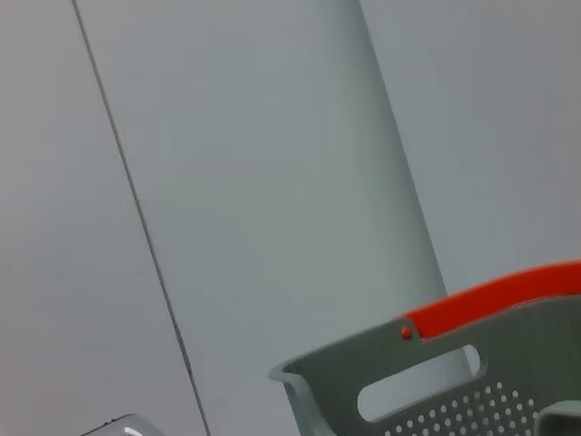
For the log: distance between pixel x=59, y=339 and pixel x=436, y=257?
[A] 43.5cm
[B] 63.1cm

[A]

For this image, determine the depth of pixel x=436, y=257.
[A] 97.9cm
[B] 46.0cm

[A]

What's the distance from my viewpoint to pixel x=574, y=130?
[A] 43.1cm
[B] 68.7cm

[B]

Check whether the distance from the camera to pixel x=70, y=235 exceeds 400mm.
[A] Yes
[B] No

[A]

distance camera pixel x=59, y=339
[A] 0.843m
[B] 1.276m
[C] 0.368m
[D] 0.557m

[A]

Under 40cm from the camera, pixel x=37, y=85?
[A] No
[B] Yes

[A]

